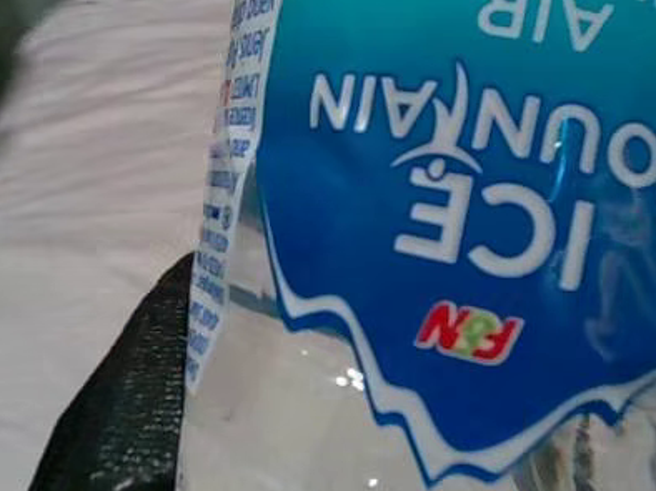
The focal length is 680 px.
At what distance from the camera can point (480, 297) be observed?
6.1 centimetres

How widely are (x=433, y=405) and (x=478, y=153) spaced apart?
0.076ft

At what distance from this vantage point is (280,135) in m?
0.064

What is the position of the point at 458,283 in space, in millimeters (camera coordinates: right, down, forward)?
(12, 3, 61)

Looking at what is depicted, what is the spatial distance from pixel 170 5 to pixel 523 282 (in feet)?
2.841

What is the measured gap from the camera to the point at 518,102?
59 mm

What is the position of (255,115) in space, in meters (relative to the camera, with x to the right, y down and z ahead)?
(-0.007, -0.013, 0.066)

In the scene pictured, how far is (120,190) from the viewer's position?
578 millimetres

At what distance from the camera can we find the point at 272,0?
0.066m

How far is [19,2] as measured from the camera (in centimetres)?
92.9

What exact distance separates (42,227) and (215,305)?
549 millimetres

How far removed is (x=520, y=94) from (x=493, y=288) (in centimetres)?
1.7

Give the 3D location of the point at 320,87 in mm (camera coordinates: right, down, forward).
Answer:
(-1, -15, 62)

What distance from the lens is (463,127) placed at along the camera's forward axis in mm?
60

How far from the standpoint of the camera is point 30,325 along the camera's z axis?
48.0 cm

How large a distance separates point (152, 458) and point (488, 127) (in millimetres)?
42

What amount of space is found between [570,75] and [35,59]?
87.7cm

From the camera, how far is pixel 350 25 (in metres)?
0.061
